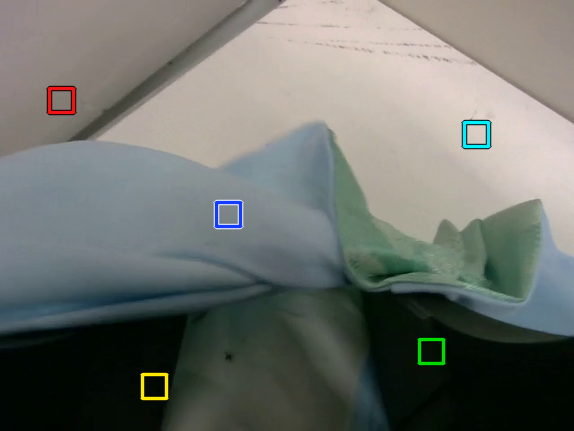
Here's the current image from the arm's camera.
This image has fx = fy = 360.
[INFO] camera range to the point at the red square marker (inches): 18
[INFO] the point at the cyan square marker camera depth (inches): 14
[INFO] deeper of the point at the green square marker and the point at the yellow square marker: point at the yellow square marker
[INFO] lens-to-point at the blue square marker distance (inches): 4
